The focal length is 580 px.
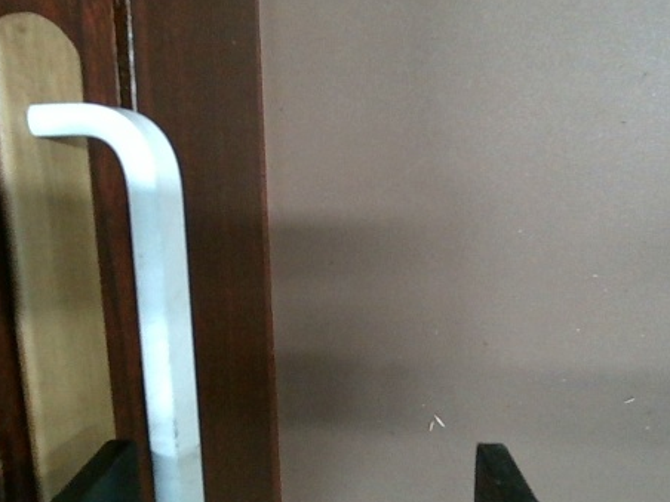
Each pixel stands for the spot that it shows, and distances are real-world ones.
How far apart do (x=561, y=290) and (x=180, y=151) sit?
0.578 ft

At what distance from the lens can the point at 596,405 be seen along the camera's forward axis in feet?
0.867

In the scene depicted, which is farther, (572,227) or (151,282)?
(572,227)

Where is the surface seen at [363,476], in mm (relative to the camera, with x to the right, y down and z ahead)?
(15, 119, 301)

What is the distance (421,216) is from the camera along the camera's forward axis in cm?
27.1

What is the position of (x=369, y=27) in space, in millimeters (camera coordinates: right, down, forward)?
(16, -102, 263)

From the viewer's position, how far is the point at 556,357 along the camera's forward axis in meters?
0.266

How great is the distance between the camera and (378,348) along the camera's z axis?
0.287 m

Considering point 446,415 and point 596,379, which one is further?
point 446,415

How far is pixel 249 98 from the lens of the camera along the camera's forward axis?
0.869 ft

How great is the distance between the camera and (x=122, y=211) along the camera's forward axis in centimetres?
16.2

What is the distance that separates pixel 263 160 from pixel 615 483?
9.03 inches

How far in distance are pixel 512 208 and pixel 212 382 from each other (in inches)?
5.93

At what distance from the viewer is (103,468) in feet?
0.437

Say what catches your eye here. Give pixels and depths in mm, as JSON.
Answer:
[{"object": "handle", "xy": [163, 342], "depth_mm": 136}]

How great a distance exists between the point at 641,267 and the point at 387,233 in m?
0.114

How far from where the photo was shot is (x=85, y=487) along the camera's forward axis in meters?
0.125

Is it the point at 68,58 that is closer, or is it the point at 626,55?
the point at 68,58
